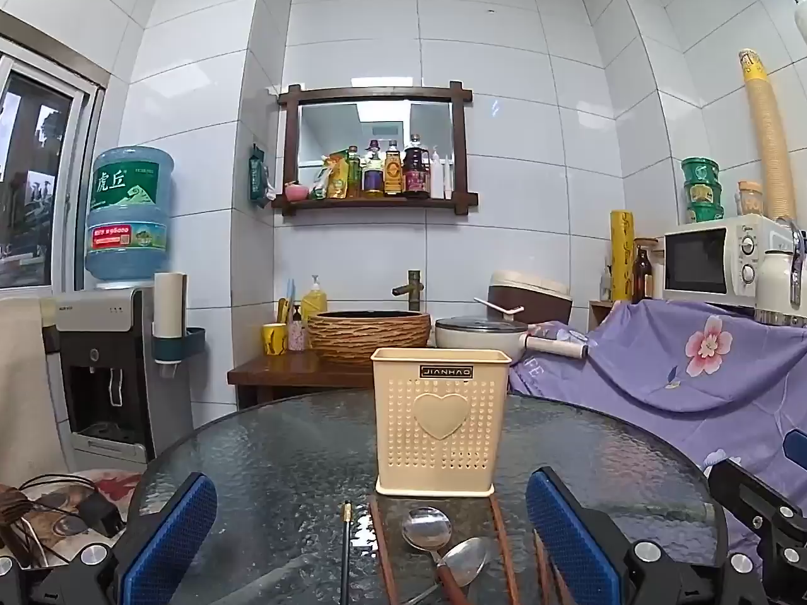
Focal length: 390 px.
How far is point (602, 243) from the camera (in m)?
1.368
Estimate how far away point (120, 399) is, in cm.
88.6
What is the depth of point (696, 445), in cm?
61.1
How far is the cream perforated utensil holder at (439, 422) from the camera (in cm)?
41.2
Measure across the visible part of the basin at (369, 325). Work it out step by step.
Physical size ≈ 35.8 cm
Edges: (308, 338), (428, 338)
Size in pixels = 428 − 308 = 120 px
